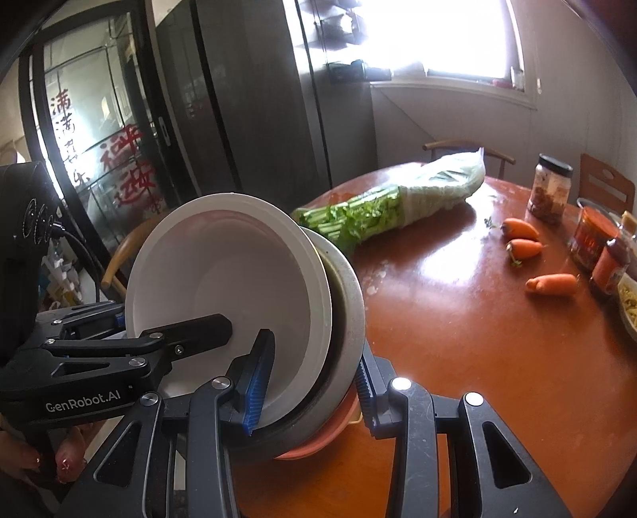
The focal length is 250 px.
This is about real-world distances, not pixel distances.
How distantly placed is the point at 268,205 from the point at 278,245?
20mm

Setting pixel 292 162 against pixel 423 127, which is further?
pixel 423 127

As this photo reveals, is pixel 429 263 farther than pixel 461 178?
No

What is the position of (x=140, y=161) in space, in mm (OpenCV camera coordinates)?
(-1015, -647, 1063)

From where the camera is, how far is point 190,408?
2.45 inches

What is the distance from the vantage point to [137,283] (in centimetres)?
10.6

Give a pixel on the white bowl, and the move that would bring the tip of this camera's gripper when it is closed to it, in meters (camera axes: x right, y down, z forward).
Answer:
(223, 279), offset (-0.054, -0.032, 0.007)

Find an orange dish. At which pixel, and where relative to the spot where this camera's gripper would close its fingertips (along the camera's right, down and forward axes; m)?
(319, 446), offset (0.002, 0.091, 0.018)

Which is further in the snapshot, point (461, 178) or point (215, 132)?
point (215, 132)

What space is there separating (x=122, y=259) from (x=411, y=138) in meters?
1.46

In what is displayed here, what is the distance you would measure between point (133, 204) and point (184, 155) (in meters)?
0.43

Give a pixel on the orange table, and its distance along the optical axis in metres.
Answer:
(478, 339), 0.221 metres

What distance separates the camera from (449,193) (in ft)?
1.17

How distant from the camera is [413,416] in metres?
0.06

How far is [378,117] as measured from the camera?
1136 mm

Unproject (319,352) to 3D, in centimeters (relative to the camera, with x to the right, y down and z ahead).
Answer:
(0.2, 3.0, 8.8)

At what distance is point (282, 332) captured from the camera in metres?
0.12

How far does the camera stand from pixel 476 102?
806 mm

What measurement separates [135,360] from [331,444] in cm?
17.6

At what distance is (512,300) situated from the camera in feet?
0.80

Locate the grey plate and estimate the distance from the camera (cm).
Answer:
[350,295], 10.8 cm
